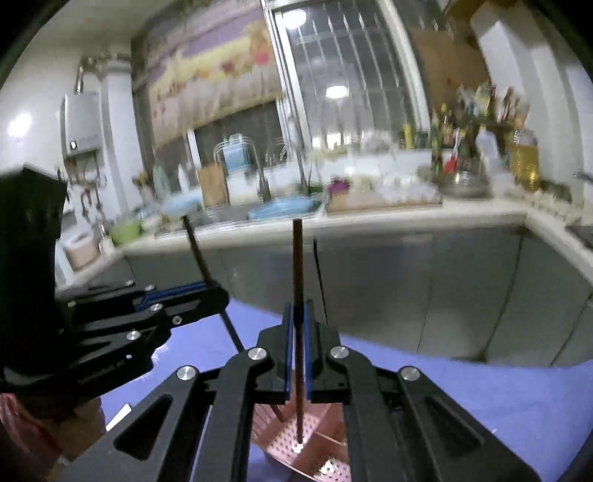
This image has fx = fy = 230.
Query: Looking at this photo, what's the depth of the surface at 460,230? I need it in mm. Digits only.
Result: 552
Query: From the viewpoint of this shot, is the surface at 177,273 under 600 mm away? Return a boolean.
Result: False
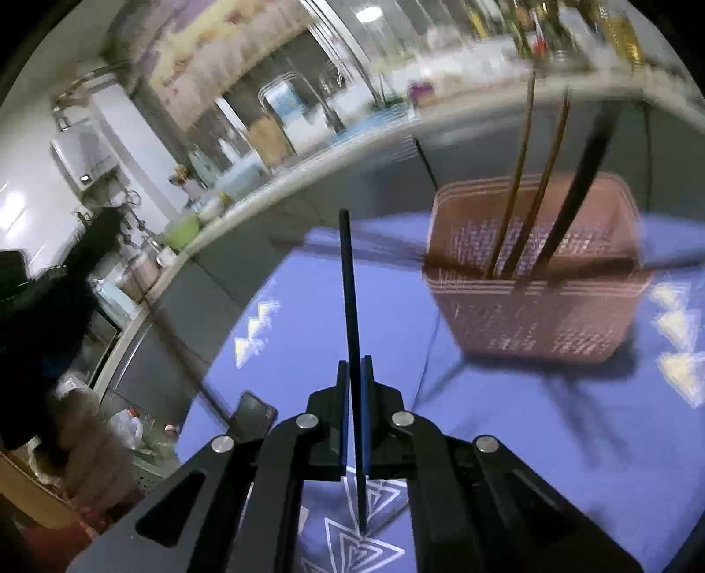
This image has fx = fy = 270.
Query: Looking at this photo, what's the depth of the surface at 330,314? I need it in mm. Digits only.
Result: 384
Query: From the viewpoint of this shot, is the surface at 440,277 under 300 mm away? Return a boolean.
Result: True
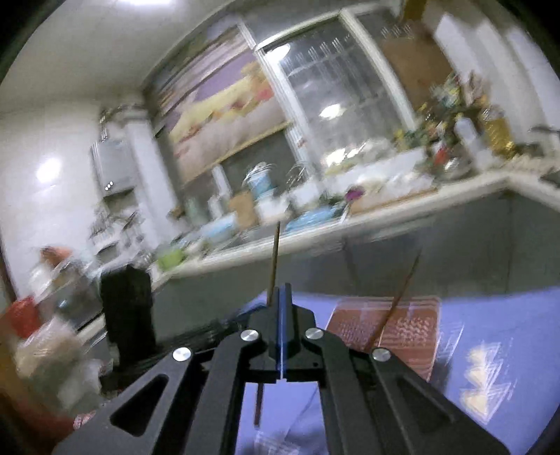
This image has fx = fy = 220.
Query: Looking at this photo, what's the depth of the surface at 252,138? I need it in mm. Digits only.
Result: 1356
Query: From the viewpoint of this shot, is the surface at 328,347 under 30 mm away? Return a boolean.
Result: False
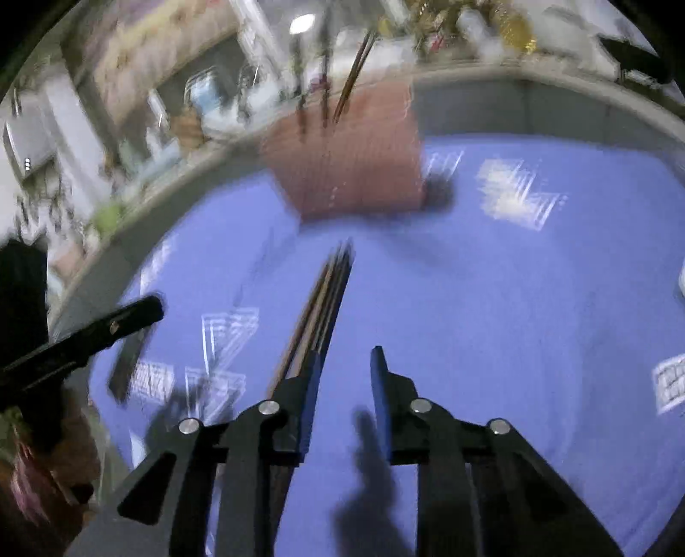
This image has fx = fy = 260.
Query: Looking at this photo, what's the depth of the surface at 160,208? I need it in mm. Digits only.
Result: 835
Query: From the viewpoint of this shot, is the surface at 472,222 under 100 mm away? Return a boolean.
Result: False
